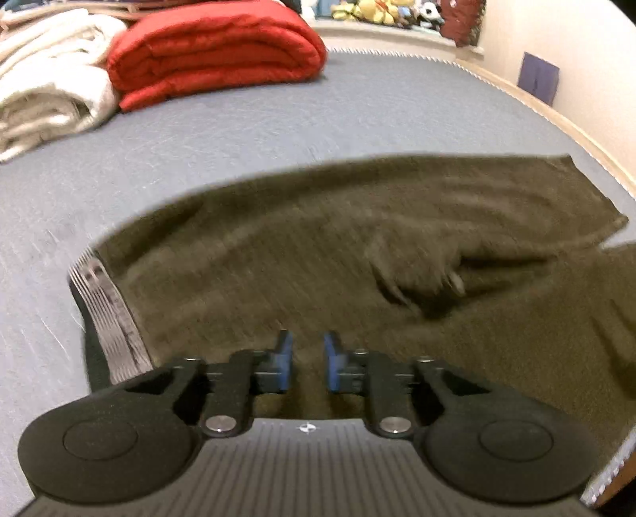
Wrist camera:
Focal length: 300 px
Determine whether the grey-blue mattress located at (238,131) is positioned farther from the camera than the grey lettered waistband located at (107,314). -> yes
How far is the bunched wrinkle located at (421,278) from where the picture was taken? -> 9.0 inches
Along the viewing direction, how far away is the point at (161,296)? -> 8.9 inches
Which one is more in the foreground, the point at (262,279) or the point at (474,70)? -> the point at (262,279)
